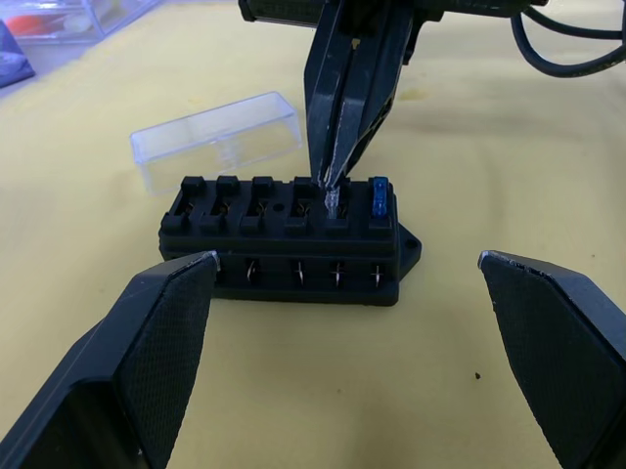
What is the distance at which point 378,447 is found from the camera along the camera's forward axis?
10.9cm

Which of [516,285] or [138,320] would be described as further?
[516,285]

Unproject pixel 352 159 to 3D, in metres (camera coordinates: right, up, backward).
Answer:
(0.014, 0.026, -0.140)

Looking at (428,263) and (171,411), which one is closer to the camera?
(171,411)

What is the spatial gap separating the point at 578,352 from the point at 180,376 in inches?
2.89

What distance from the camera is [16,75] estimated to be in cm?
37.9

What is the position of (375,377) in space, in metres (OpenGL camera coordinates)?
(0.020, -0.048, -0.125)

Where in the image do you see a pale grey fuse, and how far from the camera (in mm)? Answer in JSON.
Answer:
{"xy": [332, 203], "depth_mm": 142}

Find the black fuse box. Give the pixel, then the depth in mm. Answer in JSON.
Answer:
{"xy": [284, 245], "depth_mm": 140}

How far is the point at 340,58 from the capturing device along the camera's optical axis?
0.434 feet

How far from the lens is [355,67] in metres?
0.131

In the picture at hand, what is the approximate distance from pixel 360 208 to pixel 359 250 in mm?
18

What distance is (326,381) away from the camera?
126mm

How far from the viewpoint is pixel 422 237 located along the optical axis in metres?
0.168

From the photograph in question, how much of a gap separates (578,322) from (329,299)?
9.2 cm

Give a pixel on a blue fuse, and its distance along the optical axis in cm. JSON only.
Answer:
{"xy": [380, 197], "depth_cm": 14.1}

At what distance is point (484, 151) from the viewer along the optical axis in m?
0.209

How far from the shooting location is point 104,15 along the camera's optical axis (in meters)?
0.459

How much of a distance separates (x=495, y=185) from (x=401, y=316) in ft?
0.294

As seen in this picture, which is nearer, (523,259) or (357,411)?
(523,259)

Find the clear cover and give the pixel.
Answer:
(217,137)
